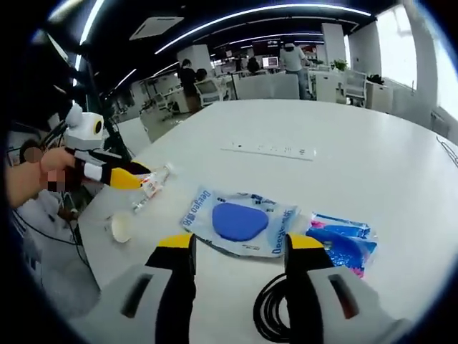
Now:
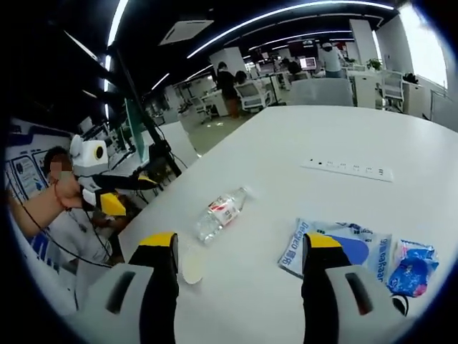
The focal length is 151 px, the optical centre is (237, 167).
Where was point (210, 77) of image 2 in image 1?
[176, 73]
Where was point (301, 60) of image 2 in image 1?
[264, 59]
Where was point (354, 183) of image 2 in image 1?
[269, 161]
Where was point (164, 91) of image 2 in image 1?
[130, 87]
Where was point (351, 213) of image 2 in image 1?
[259, 185]
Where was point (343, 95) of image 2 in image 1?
[292, 90]
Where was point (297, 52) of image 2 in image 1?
[261, 51]
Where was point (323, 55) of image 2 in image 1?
[284, 55]
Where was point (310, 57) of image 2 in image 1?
[273, 57]
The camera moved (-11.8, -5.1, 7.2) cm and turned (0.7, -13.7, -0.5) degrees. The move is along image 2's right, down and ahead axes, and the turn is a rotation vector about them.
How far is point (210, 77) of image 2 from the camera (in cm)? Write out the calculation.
Match in image 1: (176, 73)
Lens distortion: too large to triangulate
Depth by eye: about 451.7 cm
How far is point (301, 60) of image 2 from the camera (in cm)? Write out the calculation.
Match in image 1: (264, 59)
Lens distortion: too large to triangulate
Depth by eye: about 234.9 cm
